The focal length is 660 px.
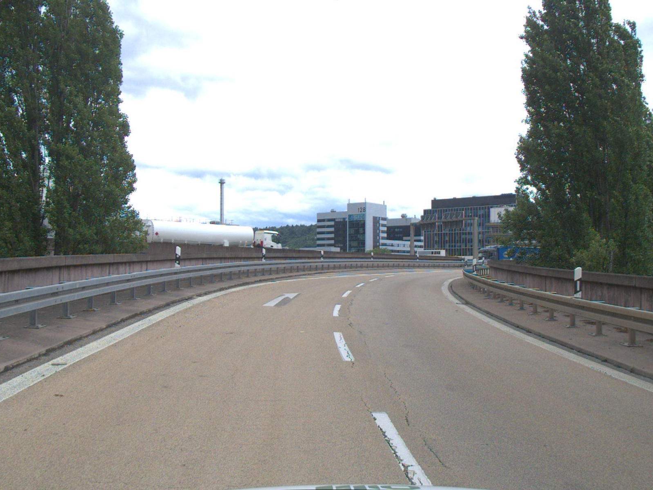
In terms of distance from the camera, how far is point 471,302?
20.9 m

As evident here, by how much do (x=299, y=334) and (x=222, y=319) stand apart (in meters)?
2.28

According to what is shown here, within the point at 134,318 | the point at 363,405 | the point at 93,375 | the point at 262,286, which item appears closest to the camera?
the point at 363,405

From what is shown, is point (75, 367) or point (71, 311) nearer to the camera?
point (75, 367)

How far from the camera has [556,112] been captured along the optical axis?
2642 cm

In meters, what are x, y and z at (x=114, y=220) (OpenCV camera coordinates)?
(-9.88, -1.10, 30.80)

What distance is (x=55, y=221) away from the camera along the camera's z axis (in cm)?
2778

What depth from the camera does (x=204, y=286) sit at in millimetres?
21634

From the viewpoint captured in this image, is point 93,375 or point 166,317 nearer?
point 93,375

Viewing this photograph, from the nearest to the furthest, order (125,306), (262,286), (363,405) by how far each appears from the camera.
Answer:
(363,405) → (125,306) → (262,286)

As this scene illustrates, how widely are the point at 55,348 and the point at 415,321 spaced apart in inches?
316

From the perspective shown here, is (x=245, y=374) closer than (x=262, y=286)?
Yes

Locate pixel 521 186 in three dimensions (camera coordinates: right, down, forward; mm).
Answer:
(8758, -2500, 29508)

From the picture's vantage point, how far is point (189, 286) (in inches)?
845

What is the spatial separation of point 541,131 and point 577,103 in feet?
11.9

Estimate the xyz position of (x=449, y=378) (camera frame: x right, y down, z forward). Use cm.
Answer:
(151, 156, 809)

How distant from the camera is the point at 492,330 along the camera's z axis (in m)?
13.5

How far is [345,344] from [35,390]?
5.19 meters

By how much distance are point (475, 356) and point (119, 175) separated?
2447cm

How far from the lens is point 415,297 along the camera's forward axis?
2268 cm

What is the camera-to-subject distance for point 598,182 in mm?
26663

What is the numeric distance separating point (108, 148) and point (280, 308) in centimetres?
1802

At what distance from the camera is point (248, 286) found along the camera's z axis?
23914 mm
